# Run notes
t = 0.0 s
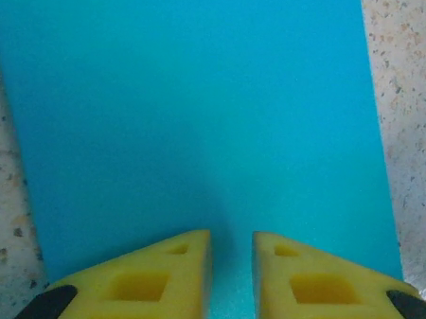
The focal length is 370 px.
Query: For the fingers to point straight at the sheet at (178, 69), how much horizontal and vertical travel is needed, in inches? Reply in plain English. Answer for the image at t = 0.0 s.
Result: Needs 0.5 in to the left and 1.7 in up to point at the sheet at (178, 69).
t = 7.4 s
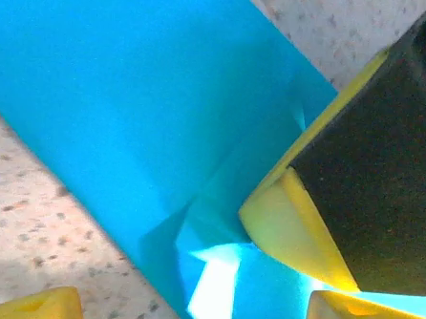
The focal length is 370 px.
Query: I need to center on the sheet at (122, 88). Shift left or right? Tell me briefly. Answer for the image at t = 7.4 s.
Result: Looks like left.
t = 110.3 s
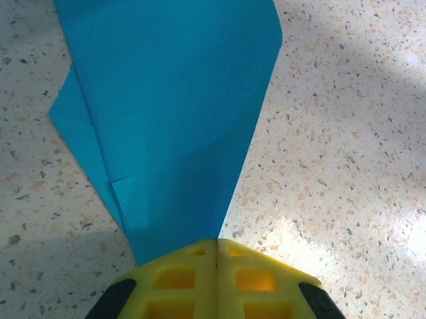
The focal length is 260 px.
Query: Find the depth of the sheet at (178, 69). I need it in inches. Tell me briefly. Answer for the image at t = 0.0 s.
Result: About 3.5 in from the camera.
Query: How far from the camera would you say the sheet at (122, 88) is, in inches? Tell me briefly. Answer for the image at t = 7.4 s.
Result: Around 5.1 in.
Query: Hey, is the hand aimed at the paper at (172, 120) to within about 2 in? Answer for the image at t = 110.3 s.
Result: Yes.
